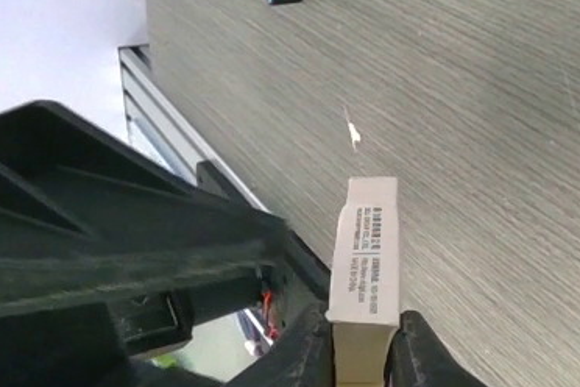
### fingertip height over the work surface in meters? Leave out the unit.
0.114

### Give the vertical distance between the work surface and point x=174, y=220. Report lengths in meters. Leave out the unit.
0.144

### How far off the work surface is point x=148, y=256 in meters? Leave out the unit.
0.152

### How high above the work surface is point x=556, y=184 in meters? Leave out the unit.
0.000

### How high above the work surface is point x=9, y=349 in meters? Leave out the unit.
0.180

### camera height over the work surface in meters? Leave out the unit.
0.182

